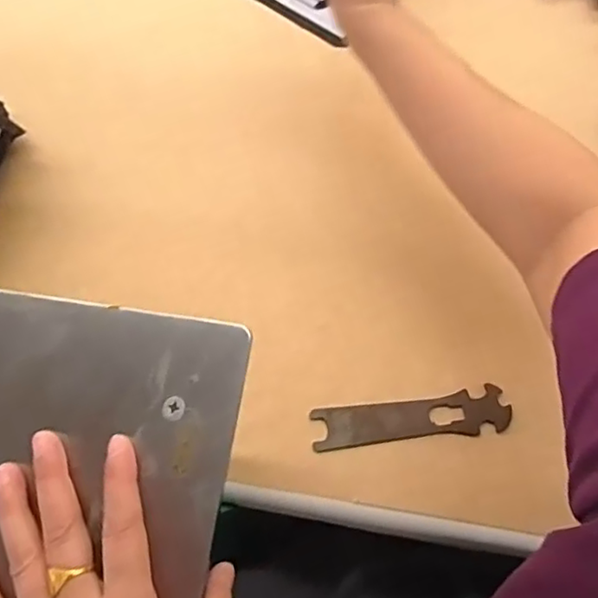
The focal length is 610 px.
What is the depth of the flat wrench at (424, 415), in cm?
43.5
